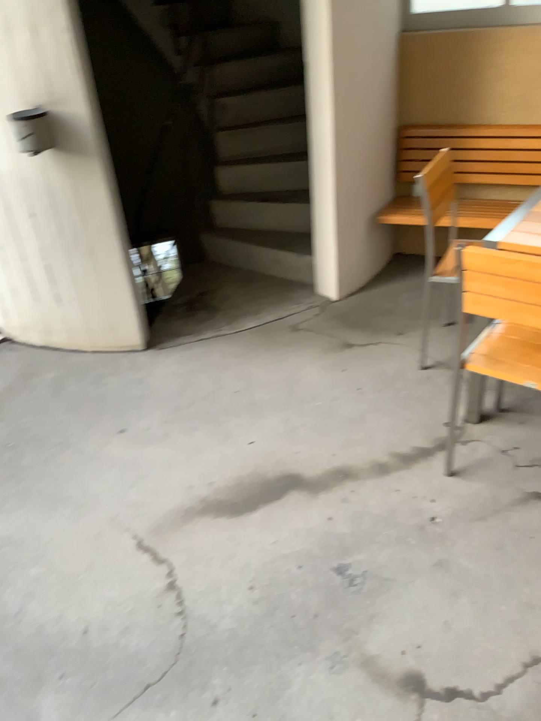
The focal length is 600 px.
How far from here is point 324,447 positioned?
7.52 feet

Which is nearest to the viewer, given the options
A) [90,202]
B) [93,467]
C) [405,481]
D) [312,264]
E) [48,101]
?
[405,481]

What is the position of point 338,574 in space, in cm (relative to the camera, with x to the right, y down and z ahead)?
(20, 65, 176)

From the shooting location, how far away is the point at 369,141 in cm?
327

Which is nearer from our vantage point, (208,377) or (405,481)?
(405,481)

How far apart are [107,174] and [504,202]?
2.07 m

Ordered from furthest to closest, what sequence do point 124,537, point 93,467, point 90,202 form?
point 90,202, point 93,467, point 124,537

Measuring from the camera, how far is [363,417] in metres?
2.43

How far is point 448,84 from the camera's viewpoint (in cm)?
325

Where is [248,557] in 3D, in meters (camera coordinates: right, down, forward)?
(-0.07, 0.63, 1.85)

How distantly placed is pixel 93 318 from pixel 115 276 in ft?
0.85

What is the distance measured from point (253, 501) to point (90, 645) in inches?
26.6

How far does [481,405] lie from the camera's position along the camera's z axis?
7.87 feet

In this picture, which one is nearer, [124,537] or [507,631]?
[507,631]

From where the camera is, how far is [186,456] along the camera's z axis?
230cm

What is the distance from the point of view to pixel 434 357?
2766 mm

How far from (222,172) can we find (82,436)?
223 cm

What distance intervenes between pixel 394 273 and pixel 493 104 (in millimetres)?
1053

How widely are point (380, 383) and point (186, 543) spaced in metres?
1.14

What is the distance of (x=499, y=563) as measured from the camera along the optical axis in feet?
5.73

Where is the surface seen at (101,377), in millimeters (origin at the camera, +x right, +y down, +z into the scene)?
(-793, 117, 2840)

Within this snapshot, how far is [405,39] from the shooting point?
10.6 ft

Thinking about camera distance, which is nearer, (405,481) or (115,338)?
(405,481)
